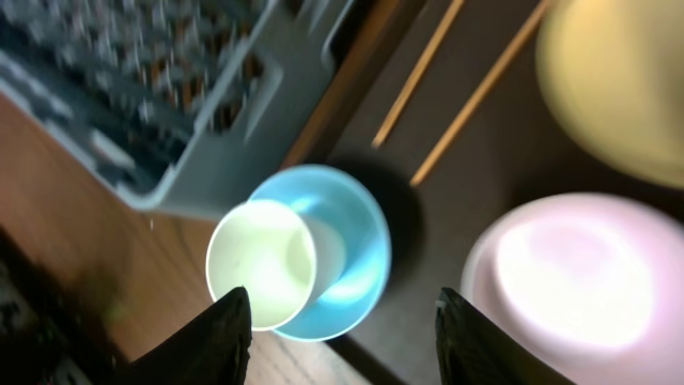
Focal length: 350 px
[request] Horizontally speaking, is the cup @ <276, 250> right of the tool tip? Answer in JSON.
[reply] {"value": false}
[request] Would the cup @ <276, 250> remain out ahead of the end effector after it moves 0.04m forward? Answer in JSON.
[reply] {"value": true}
